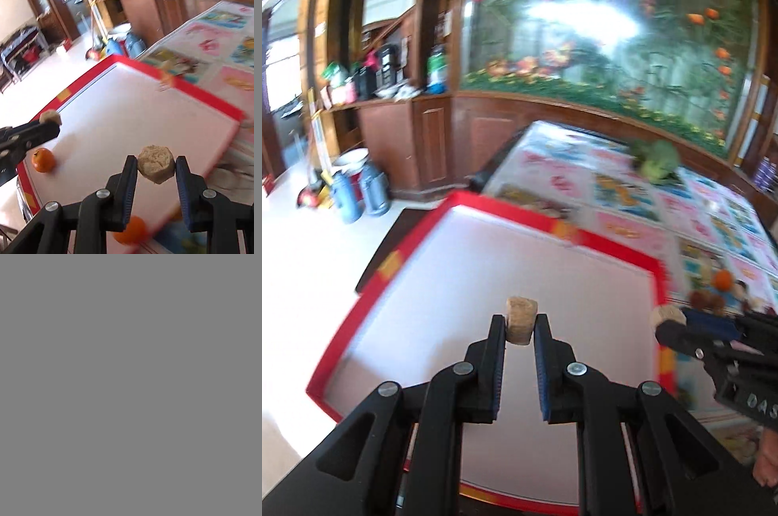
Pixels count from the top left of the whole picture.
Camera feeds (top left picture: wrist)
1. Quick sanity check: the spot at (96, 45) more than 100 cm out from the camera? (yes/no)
Yes
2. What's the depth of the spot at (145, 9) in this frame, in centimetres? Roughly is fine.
Approximately 125 cm
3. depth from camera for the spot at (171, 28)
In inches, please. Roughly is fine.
Approximately 51 in
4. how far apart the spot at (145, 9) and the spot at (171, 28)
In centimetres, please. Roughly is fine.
Approximately 29 cm
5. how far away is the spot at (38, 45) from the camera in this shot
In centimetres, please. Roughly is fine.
Approximately 338 cm
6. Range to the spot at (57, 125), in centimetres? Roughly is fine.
Approximately 16 cm
